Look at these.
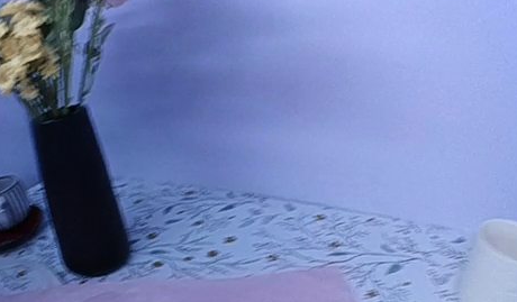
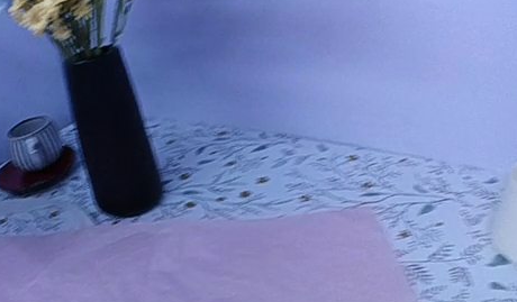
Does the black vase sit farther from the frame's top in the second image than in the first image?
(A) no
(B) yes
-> A
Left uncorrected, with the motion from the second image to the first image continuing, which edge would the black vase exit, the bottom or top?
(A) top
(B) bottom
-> B
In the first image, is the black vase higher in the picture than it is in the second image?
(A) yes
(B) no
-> B
